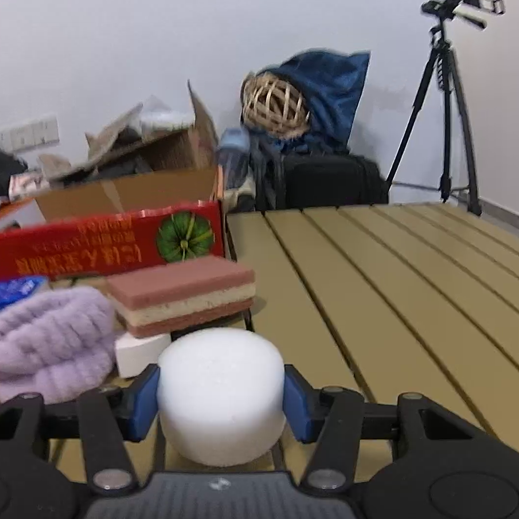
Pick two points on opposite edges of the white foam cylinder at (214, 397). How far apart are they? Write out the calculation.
Physical size ≈ 4.3 cm
Edge pixels: (157, 399), (282, 395)
Apparent size = √((282 − 157)² + (399 − 395)²) = 125 px
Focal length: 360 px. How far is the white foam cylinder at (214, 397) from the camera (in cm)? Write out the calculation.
Depth = focal length × physical size ÷ apparent size = 360 × 4.3 ÷ 125 = 12.4 cm
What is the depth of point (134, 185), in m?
0.572
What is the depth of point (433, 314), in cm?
26.3
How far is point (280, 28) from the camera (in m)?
0.926
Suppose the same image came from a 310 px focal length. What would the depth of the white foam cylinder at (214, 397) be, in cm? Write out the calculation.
Depth = focal length × physical size ÷ apparent size = 310 × 4.3 ÷ 125 = 10.7 cm
